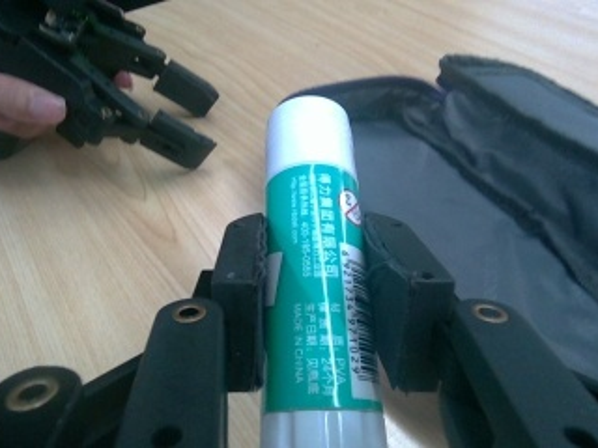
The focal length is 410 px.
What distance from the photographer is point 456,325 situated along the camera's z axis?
0.071m

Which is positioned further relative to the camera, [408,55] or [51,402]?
[408,55]

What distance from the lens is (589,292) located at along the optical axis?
0.640ft

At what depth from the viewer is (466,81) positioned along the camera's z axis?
261 millimetres

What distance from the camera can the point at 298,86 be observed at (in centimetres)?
32.0

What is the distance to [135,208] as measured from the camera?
0.767ft

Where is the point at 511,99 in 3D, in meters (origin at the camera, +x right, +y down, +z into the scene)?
(0.125, -0.073, 0.245)

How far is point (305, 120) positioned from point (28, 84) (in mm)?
156

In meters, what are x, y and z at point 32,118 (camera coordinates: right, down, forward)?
(-0.135, -0.054, 0.198)

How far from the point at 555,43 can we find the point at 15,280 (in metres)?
0.451

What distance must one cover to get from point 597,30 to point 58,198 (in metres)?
0.474

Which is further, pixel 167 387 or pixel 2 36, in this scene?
pixel 2 36

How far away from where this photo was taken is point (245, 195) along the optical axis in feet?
0.794

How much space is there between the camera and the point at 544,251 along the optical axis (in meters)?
0.211

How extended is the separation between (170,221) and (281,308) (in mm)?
158

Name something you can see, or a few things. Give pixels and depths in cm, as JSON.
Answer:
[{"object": "glue stick", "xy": [311, 224], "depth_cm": 9.5}, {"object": "case", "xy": [527, 213], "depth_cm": 22.0}]

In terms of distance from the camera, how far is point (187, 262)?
8.26 inches
